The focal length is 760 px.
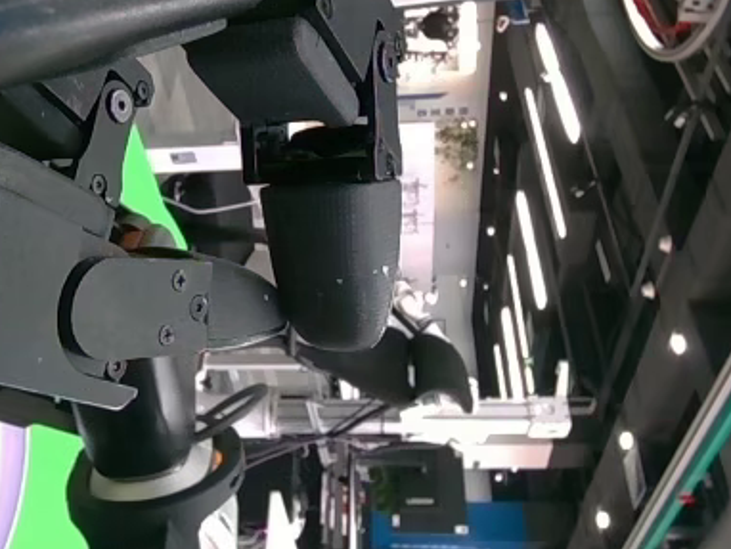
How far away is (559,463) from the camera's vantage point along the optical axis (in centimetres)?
680.8

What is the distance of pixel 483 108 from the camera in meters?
5.983

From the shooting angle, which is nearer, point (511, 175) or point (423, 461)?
point (423, 461)

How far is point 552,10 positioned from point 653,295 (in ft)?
7.986

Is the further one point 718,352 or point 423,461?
point 718,352

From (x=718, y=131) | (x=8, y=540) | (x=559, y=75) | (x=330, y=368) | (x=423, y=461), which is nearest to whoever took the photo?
(x=8, y=540)

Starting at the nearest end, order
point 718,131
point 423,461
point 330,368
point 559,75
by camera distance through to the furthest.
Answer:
point 330,368
point 423,461
point 718,131
point 559,75

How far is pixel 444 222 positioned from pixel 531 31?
169.3 cm

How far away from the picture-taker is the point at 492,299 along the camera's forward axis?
21.332 ft

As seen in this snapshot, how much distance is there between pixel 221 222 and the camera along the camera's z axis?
6.453 feet

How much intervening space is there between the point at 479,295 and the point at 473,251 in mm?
436

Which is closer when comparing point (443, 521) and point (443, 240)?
point (443, 521)

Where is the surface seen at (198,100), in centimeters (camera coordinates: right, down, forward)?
(-32.0, -33.3, 138.8)

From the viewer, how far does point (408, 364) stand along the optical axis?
2.343m

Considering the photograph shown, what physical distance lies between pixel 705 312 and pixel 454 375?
3627mm

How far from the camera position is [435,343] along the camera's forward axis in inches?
93.05

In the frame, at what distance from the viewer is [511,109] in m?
6.107

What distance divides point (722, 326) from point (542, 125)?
2065 mm

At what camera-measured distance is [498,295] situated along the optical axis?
6.392 meters

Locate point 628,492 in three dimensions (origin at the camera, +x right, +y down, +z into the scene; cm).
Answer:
(208.9, 173.1, 636.5)

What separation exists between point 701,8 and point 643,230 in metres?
1.602

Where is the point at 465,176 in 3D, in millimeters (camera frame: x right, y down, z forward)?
(797, -789, 6068)

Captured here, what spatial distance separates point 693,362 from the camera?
208.25 inches
